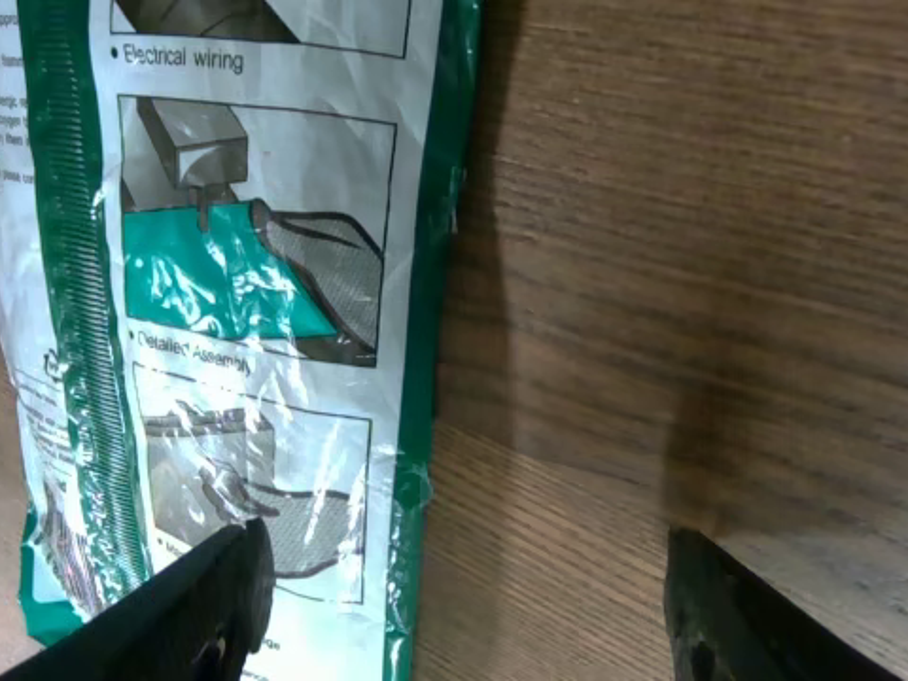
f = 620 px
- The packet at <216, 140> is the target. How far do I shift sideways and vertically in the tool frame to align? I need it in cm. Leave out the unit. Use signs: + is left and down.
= [3.8, -5.9]
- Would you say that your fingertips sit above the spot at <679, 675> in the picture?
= yes
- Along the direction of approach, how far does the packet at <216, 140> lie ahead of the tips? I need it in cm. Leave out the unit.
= 3.1
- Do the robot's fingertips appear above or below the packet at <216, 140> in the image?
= below
